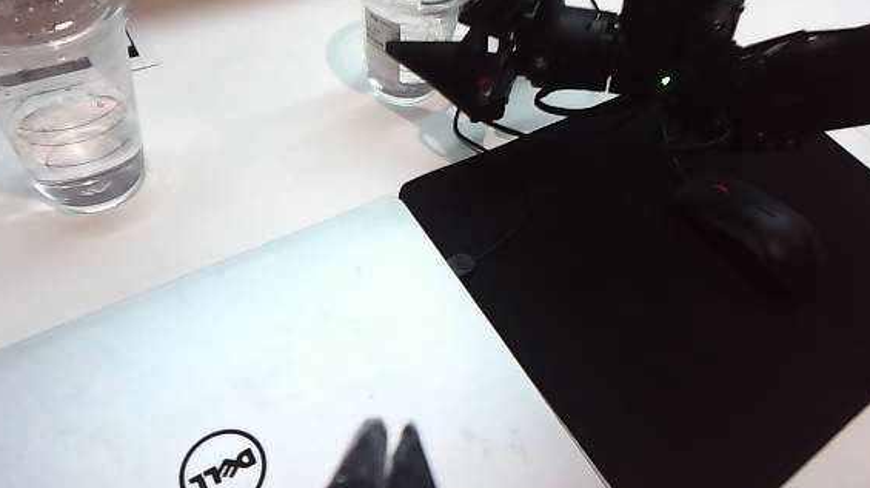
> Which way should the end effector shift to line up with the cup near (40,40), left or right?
left
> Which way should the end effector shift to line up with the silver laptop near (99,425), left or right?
left
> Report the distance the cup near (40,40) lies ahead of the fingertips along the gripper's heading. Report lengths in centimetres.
27 centimetres
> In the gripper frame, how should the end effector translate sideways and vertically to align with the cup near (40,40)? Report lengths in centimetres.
20 centimetres left, 3 centimetres down
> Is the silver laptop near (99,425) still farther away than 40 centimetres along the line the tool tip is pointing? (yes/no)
no
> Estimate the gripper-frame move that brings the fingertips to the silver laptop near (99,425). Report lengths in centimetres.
17 centimetres left, 20 centimetres down, 18 centimetres forward
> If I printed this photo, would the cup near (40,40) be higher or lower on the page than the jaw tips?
higher
